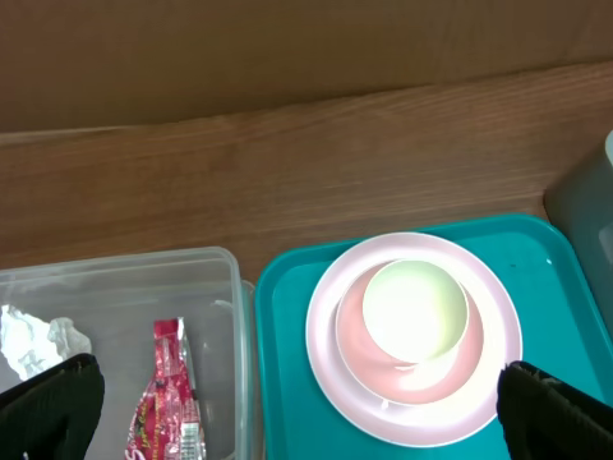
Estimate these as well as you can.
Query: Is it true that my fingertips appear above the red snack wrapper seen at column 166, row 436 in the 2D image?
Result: Yes.
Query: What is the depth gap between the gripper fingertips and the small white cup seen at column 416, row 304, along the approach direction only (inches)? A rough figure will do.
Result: 7 inches ahead.
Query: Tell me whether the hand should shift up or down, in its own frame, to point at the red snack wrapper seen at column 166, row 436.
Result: The gripper should go down.
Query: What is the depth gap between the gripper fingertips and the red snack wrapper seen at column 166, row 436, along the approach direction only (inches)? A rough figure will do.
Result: 7 inches ahead.
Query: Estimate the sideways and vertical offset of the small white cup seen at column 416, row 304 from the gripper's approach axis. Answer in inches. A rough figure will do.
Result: Move the gripper 3 inches to the right and 4 inches down.
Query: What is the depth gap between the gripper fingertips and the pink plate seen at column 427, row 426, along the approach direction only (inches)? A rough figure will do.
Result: 7 inches ahead.
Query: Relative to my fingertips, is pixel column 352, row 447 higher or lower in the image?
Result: In the image, pixel column 352, row 447 appears lower than the fingertips.
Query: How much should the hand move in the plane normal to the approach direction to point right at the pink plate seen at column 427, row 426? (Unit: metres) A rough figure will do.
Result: Aligning the claw with the pink plate seen at column 427, row 426 in the gripper's own frame takes 0.10 metres to the right and 0.22 metres down.
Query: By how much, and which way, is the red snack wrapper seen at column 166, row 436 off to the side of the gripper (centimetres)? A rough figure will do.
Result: It's 12 centimetres to the left.
